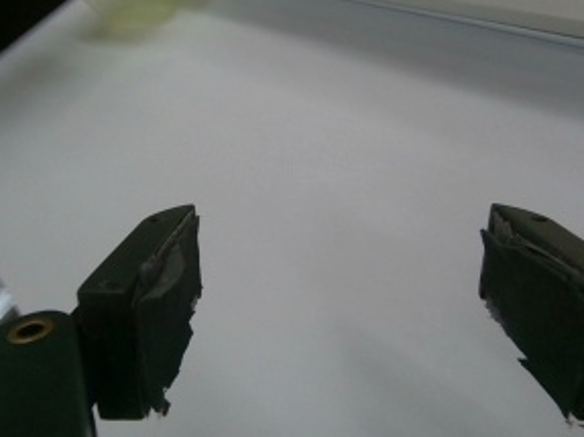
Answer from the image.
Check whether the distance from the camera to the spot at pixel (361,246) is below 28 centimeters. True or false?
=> true
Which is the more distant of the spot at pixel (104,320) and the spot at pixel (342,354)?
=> spot at pixel (342,354)
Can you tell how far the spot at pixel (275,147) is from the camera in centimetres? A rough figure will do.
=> 26
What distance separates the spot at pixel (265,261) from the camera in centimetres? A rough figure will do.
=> 22
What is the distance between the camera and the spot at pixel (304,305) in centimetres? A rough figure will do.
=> 20
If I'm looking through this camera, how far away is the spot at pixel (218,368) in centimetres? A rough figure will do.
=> 20
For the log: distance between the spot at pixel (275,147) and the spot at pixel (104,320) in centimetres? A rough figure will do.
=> 20
